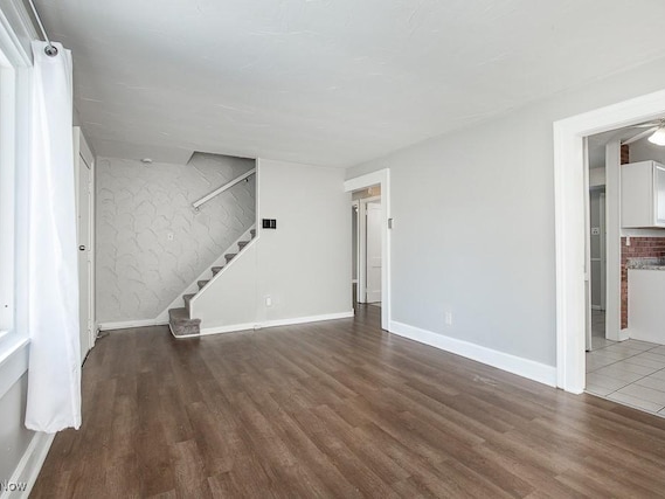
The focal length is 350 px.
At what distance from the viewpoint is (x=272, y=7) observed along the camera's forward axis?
5.94ft

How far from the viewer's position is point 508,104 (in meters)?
3.05

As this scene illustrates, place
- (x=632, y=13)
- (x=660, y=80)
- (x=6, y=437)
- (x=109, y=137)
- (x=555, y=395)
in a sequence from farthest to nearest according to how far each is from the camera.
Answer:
(x=109, y=137) → (x=555, y=395) → (x=660, y=80) → (x=632, y=13) → (x=6, y=437)

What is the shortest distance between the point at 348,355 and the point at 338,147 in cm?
253

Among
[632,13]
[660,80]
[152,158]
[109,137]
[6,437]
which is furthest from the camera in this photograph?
[152,158]

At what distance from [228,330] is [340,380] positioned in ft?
7.69

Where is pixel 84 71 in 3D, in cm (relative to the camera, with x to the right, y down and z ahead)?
(-173, -124, 247)

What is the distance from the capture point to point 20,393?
170cm

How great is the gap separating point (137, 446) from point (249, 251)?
123 inches

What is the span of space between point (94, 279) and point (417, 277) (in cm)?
428

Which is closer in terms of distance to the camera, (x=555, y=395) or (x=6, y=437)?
(x=6, y=437)

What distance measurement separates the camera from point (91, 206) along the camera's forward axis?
4241 mm

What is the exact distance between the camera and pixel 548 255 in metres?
2.94

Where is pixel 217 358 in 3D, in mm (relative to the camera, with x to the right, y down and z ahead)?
(-1206, 1147, 3716)

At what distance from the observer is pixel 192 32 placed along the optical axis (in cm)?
202

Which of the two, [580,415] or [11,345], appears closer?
[11,345]

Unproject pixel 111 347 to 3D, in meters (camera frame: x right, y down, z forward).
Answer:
(-2.58, 1.15, 4.14)

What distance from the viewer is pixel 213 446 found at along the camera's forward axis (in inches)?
81.7

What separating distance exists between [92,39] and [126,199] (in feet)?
11.3

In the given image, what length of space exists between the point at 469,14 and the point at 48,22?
7.46 ft

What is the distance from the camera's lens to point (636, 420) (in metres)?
2.32

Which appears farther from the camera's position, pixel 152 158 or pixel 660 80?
pixel 152 158

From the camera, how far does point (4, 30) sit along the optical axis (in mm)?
1510
